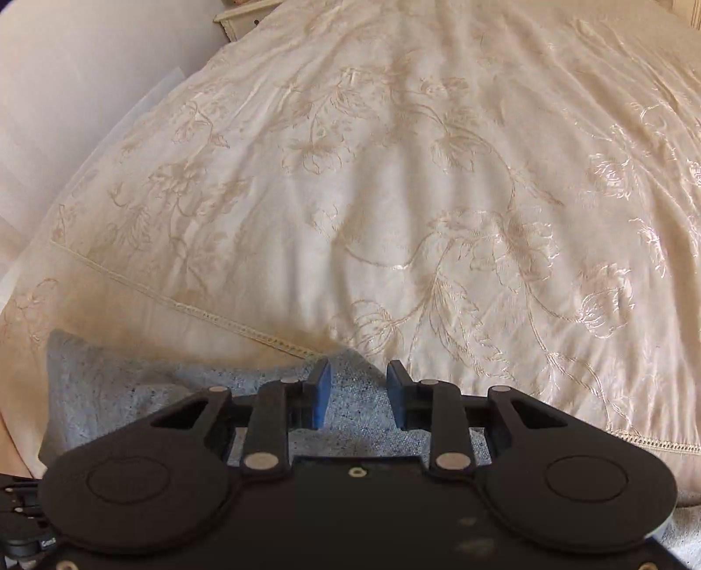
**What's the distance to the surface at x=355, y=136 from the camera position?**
Somewhere near 26.0cm.

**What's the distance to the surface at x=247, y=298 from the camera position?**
Somewhere near 21.0cm.

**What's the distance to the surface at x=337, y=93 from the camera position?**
Somewhere near 29.8cm.

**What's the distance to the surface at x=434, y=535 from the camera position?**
Somewhere near 3.9cm.

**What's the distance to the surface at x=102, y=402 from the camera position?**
Somewhere near 19.1cm.

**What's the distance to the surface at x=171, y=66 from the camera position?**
Somewhere near 106.0cm.

